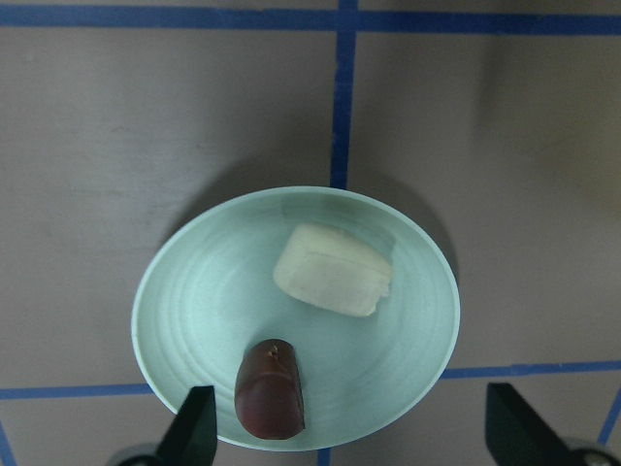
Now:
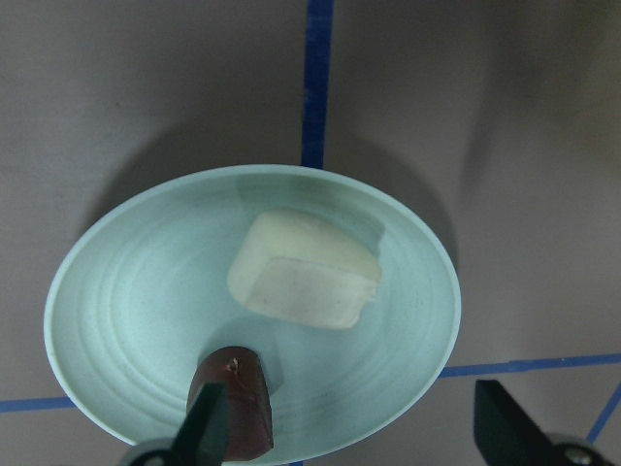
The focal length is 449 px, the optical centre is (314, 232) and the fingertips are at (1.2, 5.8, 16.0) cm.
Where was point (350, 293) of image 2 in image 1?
[368, 285]
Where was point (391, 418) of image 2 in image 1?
[405, 409]
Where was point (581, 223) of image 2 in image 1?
[563, 239]
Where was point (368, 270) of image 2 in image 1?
[382, 267]
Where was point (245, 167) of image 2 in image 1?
[288, 188]
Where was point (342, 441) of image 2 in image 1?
[364, 430]
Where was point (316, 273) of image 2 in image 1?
[341, 266]
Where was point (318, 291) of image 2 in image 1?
[343, 281]
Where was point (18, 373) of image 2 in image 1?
[102, 361]
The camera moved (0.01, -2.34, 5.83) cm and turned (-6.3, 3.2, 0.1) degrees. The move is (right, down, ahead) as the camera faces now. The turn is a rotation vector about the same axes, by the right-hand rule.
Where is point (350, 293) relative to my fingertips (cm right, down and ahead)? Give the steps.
Same point in image 1: (368, 285)
Lens distortion: small
Without the rotation = (368, 285) rotated by (6.3, -3.2, -0.1) degrees = (342, 235)
Parallax in y = 235 - 293 = -58 px
Pixels from centre = 235 - 232 = 3 px
Depth = (focal length * move down - pixels from centre * move ahead) / parallax = (449 * (-2.34) - 3 * 5.83) / (-58) = (-1050.66 - 17.49) / (-58) = -1068.15 / (-58) = 18.4 cm
Right of the camera = (x - centre x) * depth / focal length = (350 - 314) * 18.4 / 449 = 1.5 cm
Down from the camera = (y - centre y) * depth / focal length = (293 - 232) * 18.4 / 449 = 2.5 cm
Offset = (right, down, depth) - fingertips = (1.5, 2.5, 18.4) - (1.2, 5.8, 16.0) = (0.3, -3.3, 2.4) cm
Would closing now pinch that exact spot? no
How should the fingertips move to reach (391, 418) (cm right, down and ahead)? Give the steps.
Same point in image 1: (405, 409)
Lens distortion: small
Without the rotation = (405, 409) rotated by (6.3, -3.2, -0.1) degrees = (377, 353)
Parallax in y = 353 - 418 = -65 px
Pixels from centre = 353 - 232 = 121 px
Depth = (focal length * move down - pixels from centre * move ahead) / parallax = (449 * (-2.34) - 121 * 5.83) / (-65) = (-1050.66 - 705.43) / (-65) = -1756.09 / (-65) = 27.0 cm
Right of the camera = (x - centre x) * depth / focal length = (391 - 314) * 27.0 / 449 = 4.6 cm
Down from the camera = (y - centre y) * depth / focal length = (418 - 232) * 27.0 / 449 = 11.2 cm
Offset = (right, down, depth) - fingertips = (4.6, 11.2, 27.0) - (1.2, 5.8, 16.0) = (3.4, 5.4, 11.0) cm
Would closing now pinch that exact spot? no
